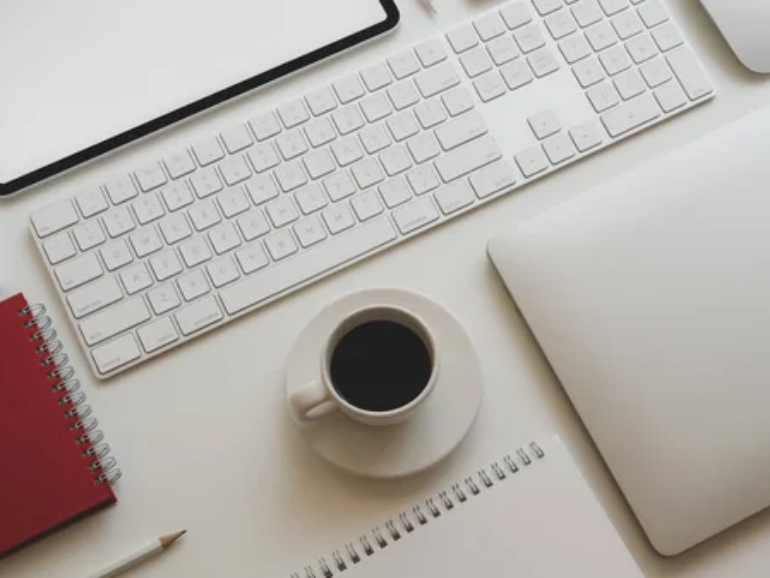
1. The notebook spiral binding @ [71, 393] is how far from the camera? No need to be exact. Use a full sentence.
The estimated depth of the notebook spiral binding @ [71, 393] from the camera is 89 centimeters.
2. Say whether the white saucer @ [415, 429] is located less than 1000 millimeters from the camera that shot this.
Yes
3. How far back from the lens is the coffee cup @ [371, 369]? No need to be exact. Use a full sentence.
The z-distance from the camera to the coffee cup @ [371, 369] is 84 centimeters.
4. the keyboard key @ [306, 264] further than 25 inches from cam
Yes
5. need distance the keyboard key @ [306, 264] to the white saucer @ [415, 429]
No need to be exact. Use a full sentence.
distance from the keyboard key @ [306, 264] to the white saucer @ [415, 429] is roughly 13 centimeters
